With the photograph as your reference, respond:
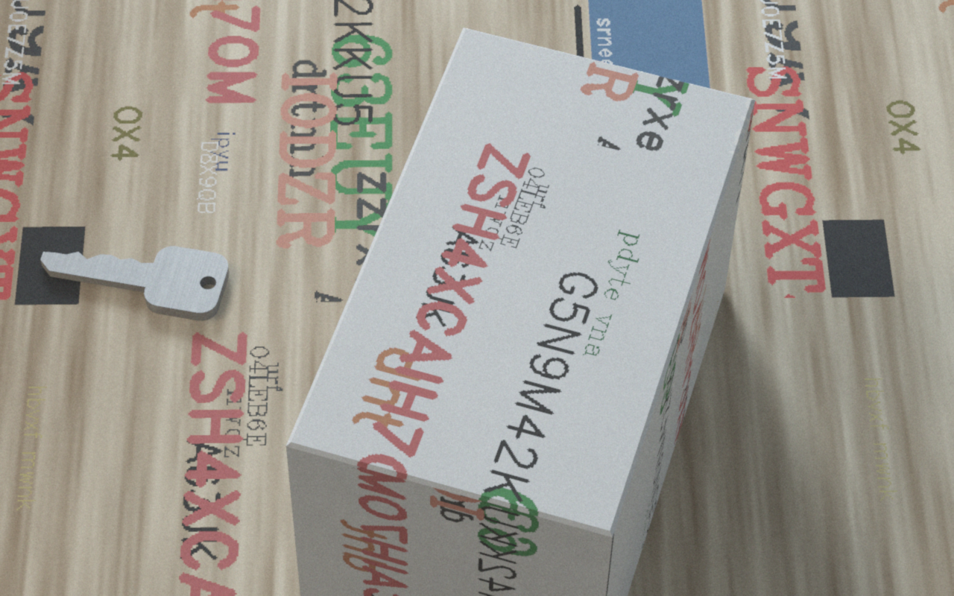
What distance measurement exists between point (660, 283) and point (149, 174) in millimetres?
164

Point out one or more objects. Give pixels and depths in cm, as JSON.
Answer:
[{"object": "box", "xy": [520, 333], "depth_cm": 51.4}]

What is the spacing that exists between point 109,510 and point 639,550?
0.398 ft

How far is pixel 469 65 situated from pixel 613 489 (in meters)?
0.113

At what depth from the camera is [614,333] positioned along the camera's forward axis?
514mm

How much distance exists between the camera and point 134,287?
60.6cm

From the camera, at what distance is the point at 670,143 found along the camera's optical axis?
543mm

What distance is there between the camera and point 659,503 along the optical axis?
575mm

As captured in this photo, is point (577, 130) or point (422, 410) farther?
point (577, 130)

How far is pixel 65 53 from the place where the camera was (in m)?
0.651

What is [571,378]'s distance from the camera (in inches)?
19.98

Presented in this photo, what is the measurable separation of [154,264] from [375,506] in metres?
0.127

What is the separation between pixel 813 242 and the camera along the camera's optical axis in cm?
61.9

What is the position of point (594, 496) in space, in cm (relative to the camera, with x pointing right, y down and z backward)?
(2.3, 3.9, -49.2)

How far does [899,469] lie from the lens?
1.908ft

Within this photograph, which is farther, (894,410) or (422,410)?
(894,410)

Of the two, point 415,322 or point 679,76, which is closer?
point 415,322

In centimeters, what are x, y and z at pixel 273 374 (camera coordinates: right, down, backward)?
(-4.8, 1.8, -59.5)
